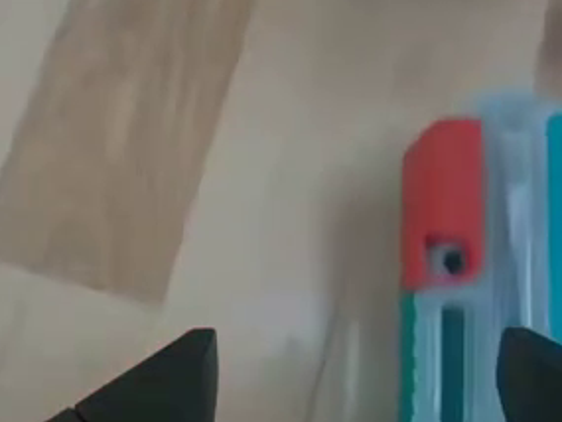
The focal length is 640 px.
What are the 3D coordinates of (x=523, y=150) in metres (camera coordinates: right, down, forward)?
(0.053, -0.013, 0.139)

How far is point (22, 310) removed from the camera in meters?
0.148

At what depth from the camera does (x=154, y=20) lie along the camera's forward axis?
0.174 meters

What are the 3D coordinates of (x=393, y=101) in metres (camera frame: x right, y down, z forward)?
(0.032, -0.031, 0.184)

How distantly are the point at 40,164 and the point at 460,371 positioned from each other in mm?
109

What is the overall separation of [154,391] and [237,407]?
7.9 cm

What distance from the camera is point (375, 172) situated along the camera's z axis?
0.177 metres

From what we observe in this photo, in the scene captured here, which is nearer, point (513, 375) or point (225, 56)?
point (513, 375)

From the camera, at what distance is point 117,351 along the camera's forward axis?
15.0cm

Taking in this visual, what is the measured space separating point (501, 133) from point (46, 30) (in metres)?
0.115

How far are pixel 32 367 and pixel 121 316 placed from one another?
2.3cm

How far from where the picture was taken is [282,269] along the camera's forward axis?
16.5 cm

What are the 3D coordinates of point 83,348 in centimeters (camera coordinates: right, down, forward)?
(-4.6, 3.2, 14.9)

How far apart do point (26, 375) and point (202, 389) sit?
7.2 cm

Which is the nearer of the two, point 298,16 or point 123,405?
point 123,405

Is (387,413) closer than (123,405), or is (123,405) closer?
(123,405)

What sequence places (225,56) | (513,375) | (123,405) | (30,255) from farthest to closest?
(225,56)
(30,255)
(513,375)
(123,405)

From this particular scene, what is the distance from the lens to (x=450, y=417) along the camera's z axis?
12.9 centimetres

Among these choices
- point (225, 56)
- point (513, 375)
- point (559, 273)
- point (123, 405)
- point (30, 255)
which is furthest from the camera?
point (225, 56)

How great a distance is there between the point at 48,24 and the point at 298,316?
98 mm

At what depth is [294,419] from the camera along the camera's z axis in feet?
0.512

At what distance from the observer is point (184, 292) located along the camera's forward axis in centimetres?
15.7

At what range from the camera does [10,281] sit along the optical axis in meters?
0.149
